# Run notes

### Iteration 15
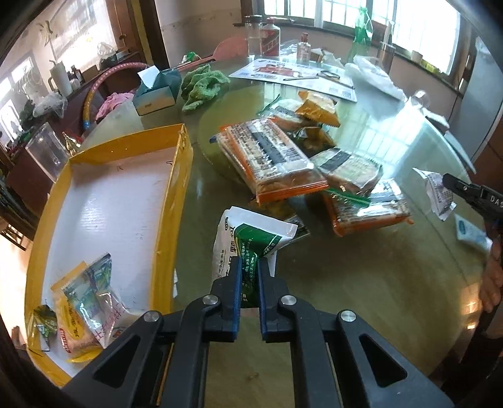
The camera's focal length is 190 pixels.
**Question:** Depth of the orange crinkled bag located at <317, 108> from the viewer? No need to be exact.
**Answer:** Relative to the camera, the orange crinkled bag located at <317, 108> sits at a depth of 227 mm.


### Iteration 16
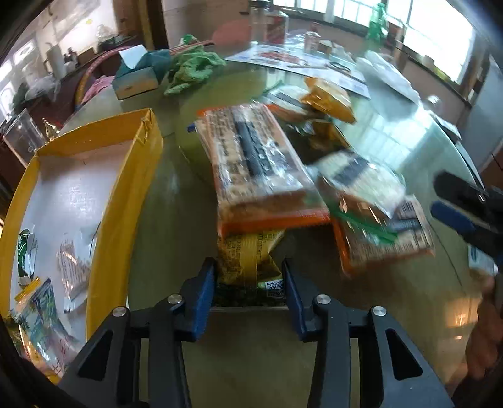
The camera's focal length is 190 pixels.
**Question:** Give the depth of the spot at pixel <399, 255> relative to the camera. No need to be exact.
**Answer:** Along the camera's viewing axis, the spot at pixel <399, 255> is 109 mm out.

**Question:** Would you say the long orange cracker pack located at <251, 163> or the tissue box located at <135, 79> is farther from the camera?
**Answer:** Checking the long orange cracker pack located at <251, 163> against the tissue box located at <135, 79>, the farther from the camera turns out to be the tissue box.

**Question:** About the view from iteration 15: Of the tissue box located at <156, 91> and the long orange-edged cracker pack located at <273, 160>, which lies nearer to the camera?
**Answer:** When the tissue box located at <156, 91> and the long orange-edged cracker pack located at <273, 160> are compared by distance to the camera, the closer is the long orange-edged cracker pack.

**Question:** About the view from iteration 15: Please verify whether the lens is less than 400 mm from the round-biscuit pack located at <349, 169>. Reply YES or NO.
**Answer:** YES


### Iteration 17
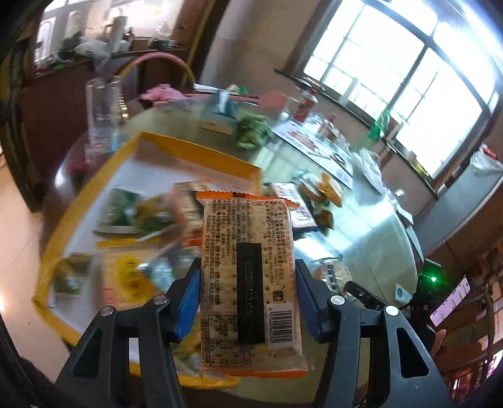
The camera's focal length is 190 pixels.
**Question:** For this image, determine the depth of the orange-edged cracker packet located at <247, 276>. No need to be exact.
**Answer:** The distance between the lens and the orange-edged cracker packet located at <247, 276> is 99 mm.

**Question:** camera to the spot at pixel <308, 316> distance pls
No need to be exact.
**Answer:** The spot at pixel <308, 316> sits 76 mm from the camera.


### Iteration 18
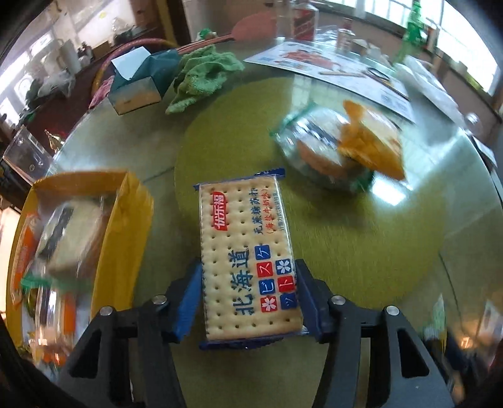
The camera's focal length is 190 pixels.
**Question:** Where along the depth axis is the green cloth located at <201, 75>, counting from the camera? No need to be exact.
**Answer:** In camera coordinates, the green cloth located at <201, 75> has a depth of 193 mm.

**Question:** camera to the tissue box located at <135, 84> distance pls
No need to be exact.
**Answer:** The tissue box located at <135, 84> appears at a camera distance of 180 mm.

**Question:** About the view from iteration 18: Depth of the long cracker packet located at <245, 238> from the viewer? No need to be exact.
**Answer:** Relative to the camera, the long cracker packet located at <245, 238> sits at a depth of 116 mm.

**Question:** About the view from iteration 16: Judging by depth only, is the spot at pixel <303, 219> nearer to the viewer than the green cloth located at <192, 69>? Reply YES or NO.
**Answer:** YES

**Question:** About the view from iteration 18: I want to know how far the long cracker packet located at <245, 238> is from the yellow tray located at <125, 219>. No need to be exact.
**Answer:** Measured point to point, the long cracker packet located at <245, 238> and the yellow tray located at <125, 219> are 76 mm apart.

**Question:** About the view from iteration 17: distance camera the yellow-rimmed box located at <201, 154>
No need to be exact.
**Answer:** Along the camera's viewing axis, the yellow-rimmed box located at <201, 154> is 297 mm out.

